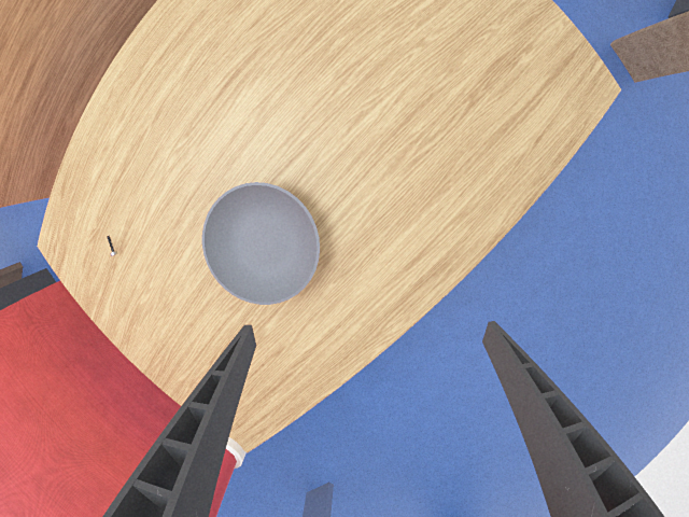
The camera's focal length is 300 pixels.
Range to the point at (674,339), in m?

1.121 m.

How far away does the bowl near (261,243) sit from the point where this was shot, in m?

0.334 m.

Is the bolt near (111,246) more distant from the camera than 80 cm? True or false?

False.

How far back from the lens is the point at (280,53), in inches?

10.9 in.

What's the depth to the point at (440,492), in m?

1.466 m.

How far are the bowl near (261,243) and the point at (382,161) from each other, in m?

0.164 m.

